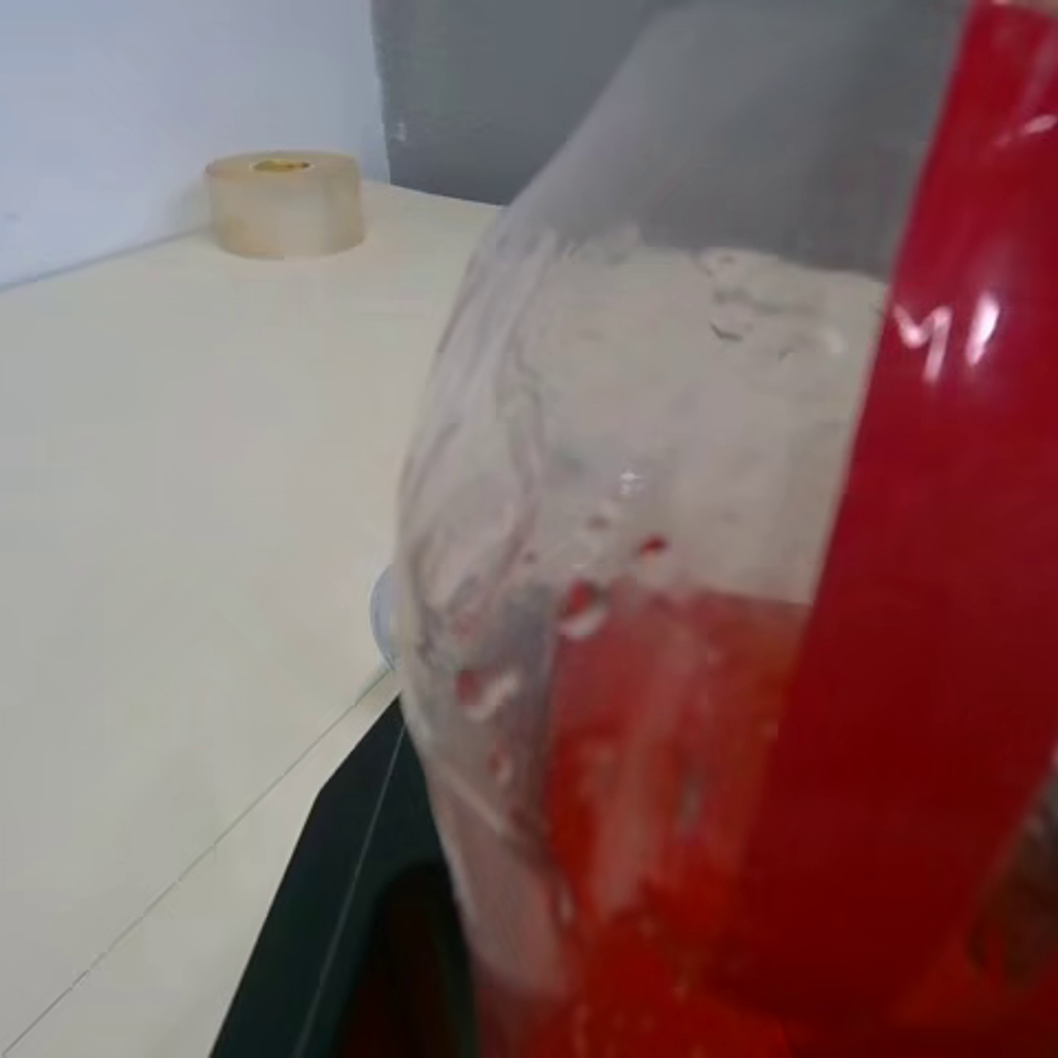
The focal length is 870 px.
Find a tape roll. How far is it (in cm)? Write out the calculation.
Position in the image: (283, 203)
Opposite edges: (205, 208), (362, 203)
Apparent size = sqrt((362 - 205)^2 + (208 - 203)^2) = 157 px
Physical size ≈ 10.5 cm
Distance from the camera = focal length * physical size / apparent size = 870 * 10.5 / 157 = 58.2 cm
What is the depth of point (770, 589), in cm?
7.4
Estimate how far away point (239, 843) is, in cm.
21.3
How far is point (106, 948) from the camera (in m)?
0.189
